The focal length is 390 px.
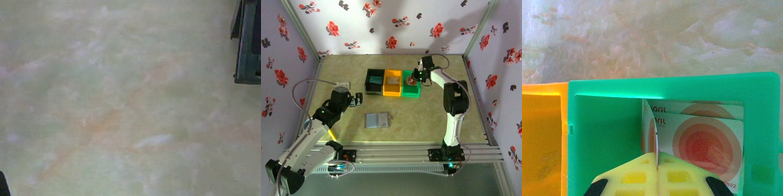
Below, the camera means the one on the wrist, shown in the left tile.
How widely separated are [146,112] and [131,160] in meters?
0.040

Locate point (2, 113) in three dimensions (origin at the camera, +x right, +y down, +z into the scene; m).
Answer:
(-0.100, 0.011, 0.330)

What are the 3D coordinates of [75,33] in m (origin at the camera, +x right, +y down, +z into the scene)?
(-0.048, -0.058, 0.352)

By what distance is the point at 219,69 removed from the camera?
0.326 m

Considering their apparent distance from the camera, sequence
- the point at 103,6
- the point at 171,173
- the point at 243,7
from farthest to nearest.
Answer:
1. the point at 103,6
2. the point at 171,173
3. the point at 243,7

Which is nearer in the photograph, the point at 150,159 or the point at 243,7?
the point at 243,7

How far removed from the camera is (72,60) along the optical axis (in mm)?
342

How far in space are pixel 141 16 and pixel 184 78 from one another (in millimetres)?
73

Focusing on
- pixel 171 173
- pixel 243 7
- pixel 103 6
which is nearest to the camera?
pixel 243 7

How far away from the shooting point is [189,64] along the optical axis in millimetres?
330

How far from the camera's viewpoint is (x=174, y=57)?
33.4 centimetres

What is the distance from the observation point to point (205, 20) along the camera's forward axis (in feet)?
1.130

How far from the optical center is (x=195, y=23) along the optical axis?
0.344 metres

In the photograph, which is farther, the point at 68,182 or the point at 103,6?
the point at 103,6

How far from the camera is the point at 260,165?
29.5 cm

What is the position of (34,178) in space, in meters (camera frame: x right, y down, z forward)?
(-0.070, 0.058, 0.310)

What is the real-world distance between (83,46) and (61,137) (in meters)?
0.081

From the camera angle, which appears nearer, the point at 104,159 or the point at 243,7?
the point at 243,7

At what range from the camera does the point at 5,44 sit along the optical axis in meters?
0.353

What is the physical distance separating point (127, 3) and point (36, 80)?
106 mm

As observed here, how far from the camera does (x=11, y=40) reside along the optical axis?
13.96 inches

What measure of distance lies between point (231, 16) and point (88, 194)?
194mm
